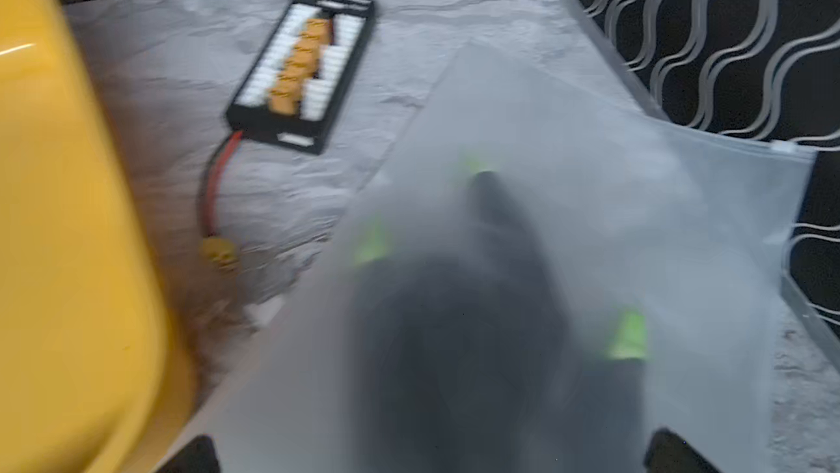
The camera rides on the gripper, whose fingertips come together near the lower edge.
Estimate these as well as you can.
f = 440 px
### What's the sideways correction so the jaws line up with the yellow tray @ (13, 375)?
A. left 21 centimeters
B. right 21 centimeters
A.

### If the end effector travels 17 centimeters straight along where it's pointed, does it stop short of the yellow tray @ (13, 375)?
A. No
B. Yes
A.

